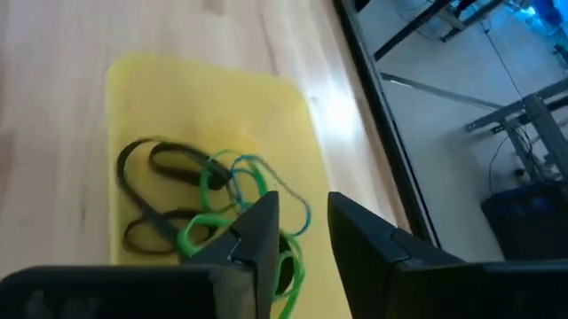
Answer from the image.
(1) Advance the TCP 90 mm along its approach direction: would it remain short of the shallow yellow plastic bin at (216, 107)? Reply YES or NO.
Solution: YES
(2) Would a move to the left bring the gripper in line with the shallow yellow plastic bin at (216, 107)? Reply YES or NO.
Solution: YES
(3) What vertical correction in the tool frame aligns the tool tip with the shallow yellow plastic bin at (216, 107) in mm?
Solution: up: 9 mm
